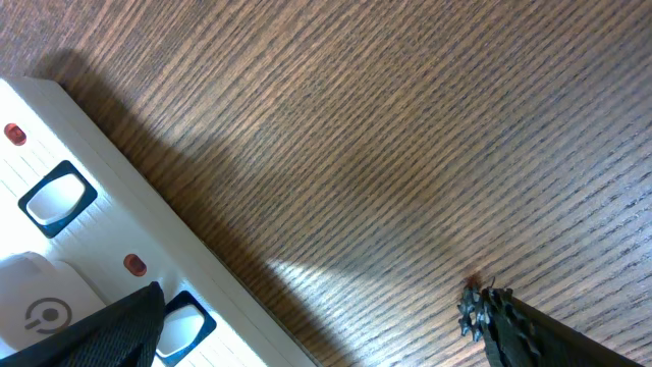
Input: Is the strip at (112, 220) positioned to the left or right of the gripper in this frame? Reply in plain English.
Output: My answer: left.
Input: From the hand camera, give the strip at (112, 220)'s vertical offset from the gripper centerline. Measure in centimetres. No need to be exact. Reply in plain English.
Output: I'd say 2 cm up.
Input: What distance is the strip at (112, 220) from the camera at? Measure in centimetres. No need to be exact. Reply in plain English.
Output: It's about 10 cm away.
